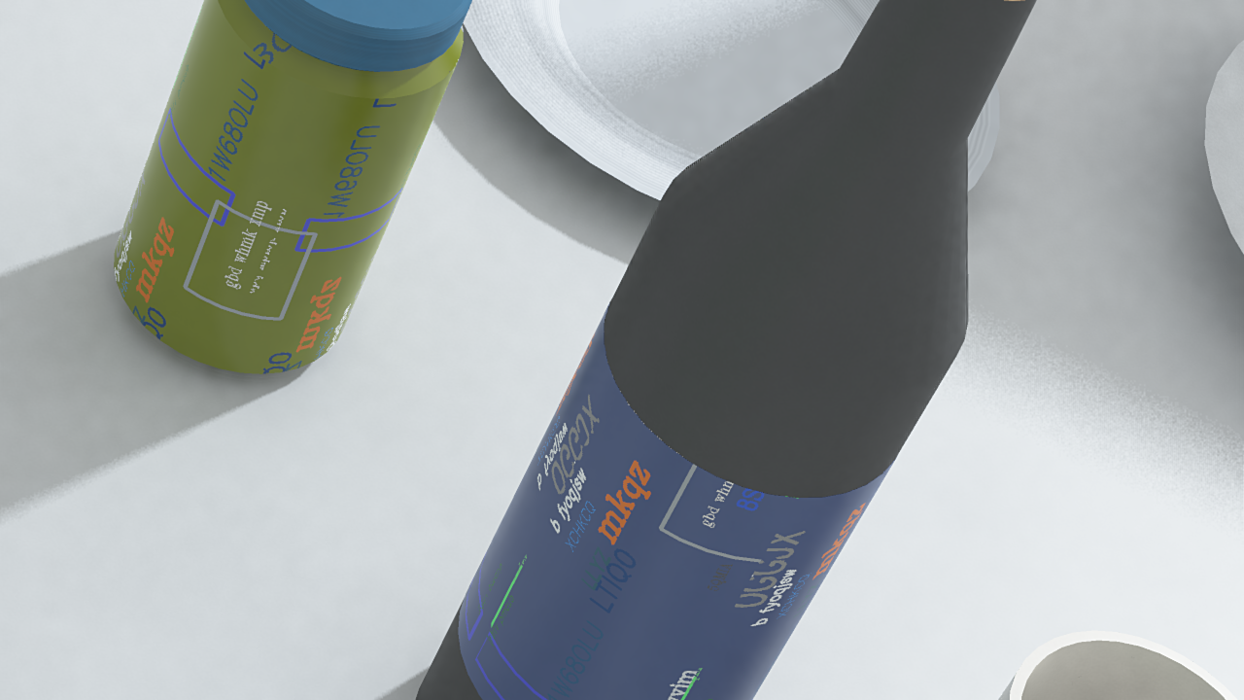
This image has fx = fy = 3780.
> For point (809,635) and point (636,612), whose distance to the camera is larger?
point (809,635)
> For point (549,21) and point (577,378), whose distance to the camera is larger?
point (549,21)
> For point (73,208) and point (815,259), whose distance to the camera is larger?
point (73,208)
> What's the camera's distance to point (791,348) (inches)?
32.6 in
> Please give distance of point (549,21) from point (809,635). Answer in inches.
9.3 in
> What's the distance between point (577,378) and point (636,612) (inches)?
2.2 in
